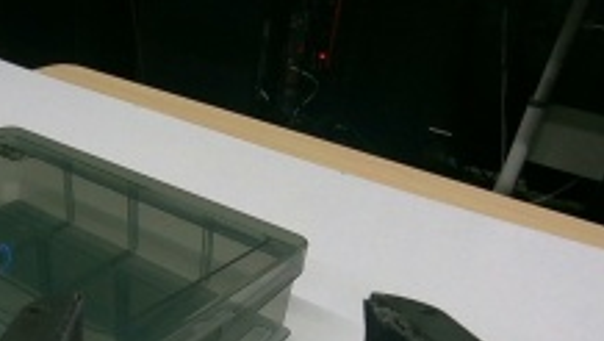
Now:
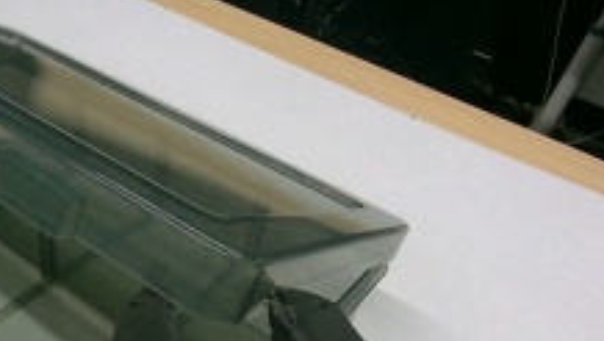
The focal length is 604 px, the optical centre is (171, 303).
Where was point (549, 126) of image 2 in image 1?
[509, 188]
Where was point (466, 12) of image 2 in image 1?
[421, 95]
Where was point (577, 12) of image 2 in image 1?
[519, 89]
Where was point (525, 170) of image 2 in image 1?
[435, 206]
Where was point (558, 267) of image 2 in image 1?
[458, 274]
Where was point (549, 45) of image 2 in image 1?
[500, 119]
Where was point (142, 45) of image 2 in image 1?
[119, 133]
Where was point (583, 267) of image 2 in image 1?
[479, 273]
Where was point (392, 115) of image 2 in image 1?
[325, 172]
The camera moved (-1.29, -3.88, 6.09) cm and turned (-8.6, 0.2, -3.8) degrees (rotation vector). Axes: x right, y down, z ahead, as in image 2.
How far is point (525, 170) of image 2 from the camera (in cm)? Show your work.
In image 1: (435, 206)
Lens distortion: small
With the camera's turn undone = (435, 206) rotated by (8.6, -0.2, 3.8) degrees = (451, 129)
Parallax in x = 451 - 525 = -74 px
Pixels from centre = 451 - 171 = 280 px
Depth = (focal length * move right - pixels from centre * move ahead) / parallax = (604 * (-1.29) - 280 * 6.09) / (-74) = (-779.16 - 1705.2) / (-74) = -2484.36 / (-74) = 33.6 cm
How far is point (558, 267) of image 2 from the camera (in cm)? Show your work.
In image 1: (458, 274)
Lens distortion: small
With the camera's turn undone = (458, 274) rotated by (8.6, -0.2, 3.8) degrees = (464, 201)
Parallax in x = 464 - 558 = -94 px
Pixels from centre = 464 - 171 = 293 px
Depth = (focal length * move right - pixels from centre * move ahead) / parallax = (604 * (-1.29) - 293 * 6.09) / (-94) = (-779.16 - 1784.37) / (-94) = -2563.53 / (-94) = 27.3 cm
